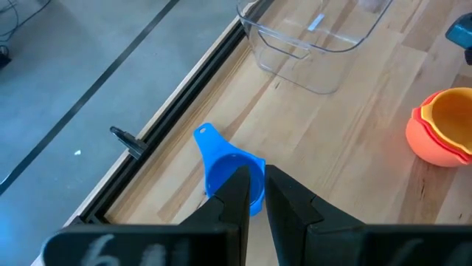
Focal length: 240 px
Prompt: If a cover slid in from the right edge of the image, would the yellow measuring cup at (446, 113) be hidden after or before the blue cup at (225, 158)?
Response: Before

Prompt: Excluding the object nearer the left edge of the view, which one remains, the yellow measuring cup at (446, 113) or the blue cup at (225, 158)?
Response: The yellow measuring cup

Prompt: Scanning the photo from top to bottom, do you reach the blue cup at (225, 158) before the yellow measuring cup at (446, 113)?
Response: No

